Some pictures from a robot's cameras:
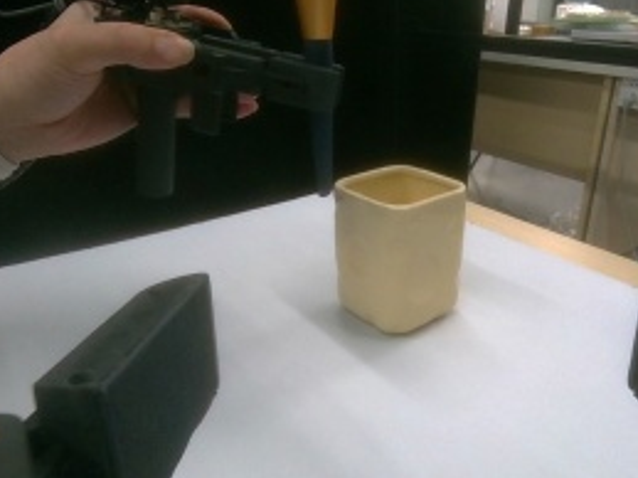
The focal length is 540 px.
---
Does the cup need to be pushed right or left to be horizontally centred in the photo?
left
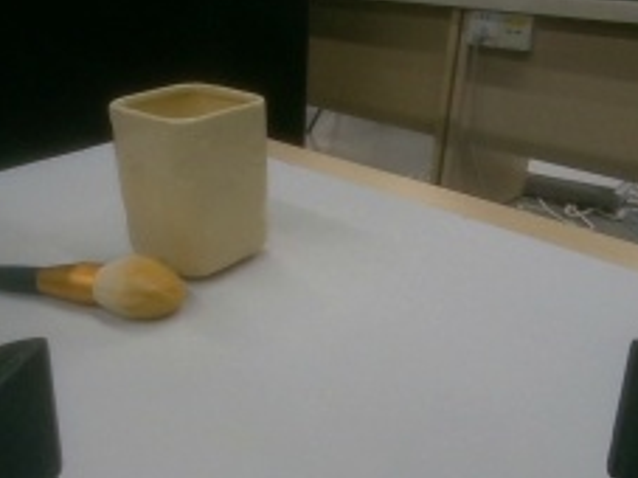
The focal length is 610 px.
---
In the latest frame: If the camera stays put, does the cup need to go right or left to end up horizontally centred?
right
